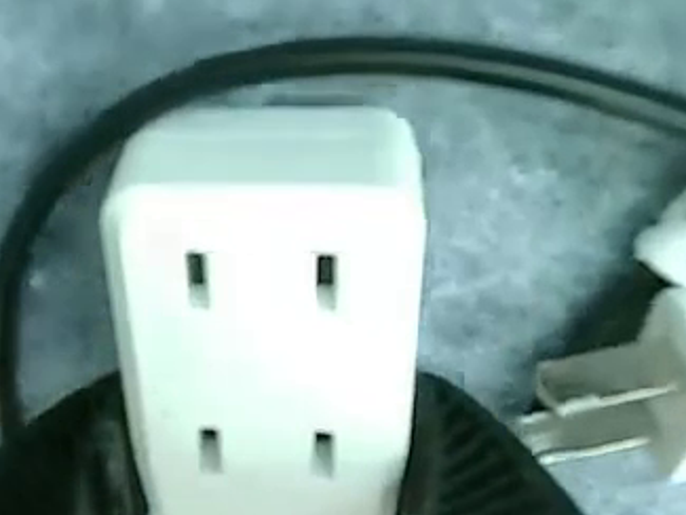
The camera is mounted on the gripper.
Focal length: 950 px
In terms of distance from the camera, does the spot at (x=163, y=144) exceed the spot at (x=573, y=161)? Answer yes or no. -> No
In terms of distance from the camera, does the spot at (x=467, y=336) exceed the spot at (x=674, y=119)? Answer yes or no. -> Yes
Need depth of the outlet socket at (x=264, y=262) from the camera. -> 94 mm
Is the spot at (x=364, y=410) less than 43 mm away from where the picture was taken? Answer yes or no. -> No
